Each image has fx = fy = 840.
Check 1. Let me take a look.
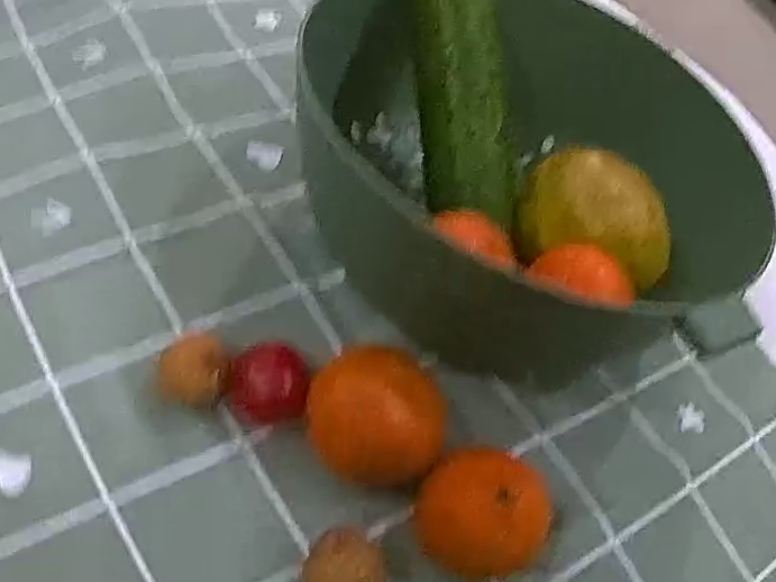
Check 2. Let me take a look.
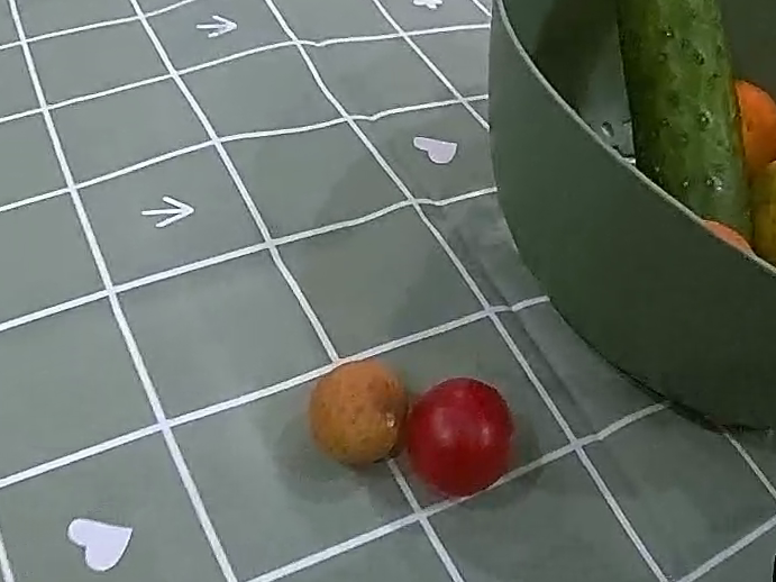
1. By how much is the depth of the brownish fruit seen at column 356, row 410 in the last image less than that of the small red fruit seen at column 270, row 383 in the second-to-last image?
0.07 meters
